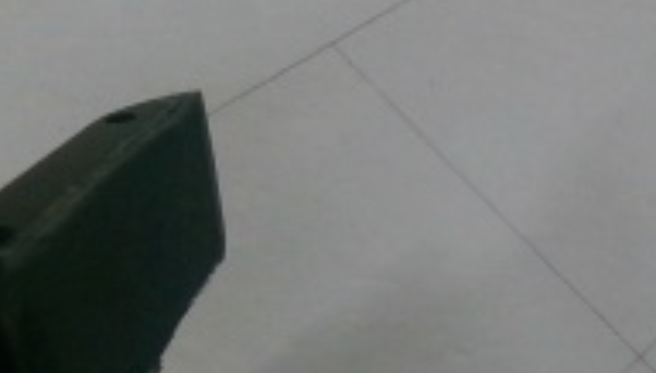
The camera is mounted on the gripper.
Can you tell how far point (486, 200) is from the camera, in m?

0.147

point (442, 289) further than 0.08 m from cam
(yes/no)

Yes.

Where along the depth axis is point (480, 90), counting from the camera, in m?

0.160

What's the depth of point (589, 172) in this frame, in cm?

14.9

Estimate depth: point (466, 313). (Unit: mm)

136

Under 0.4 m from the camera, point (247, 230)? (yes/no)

Yes.

